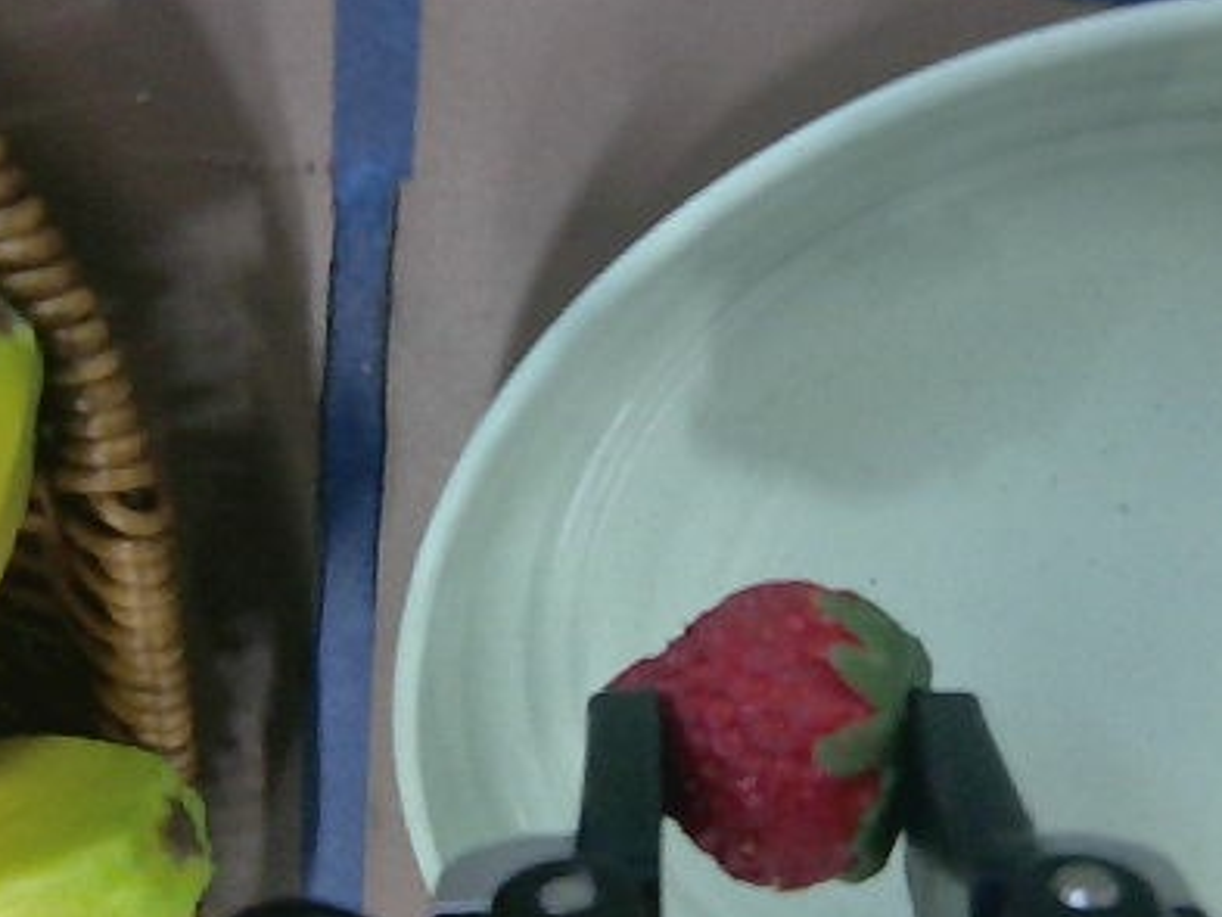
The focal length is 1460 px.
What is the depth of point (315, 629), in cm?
20.7
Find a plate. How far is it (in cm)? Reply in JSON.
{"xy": [1189, 349], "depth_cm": 16.9}
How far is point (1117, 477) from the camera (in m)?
0.18
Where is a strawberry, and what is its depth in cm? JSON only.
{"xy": [788, 685], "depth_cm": 14.1}
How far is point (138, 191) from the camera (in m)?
0.17
